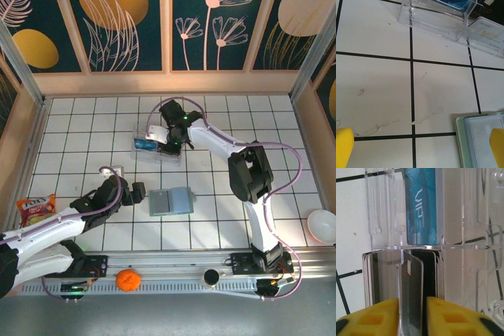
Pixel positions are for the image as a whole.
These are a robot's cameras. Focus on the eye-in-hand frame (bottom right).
> 7 centimetres forward along the gripper axis — would that still leave it short of the blue VIP card @ (x=420, y=206)? (Y/N)
N.
> Horizontal and vertical move so the jaws point at the blue VIP card @ (x=420, y=206) in cm? No need to be exact. Don't use digits.
Right: one centimetre / up: six centimetres.
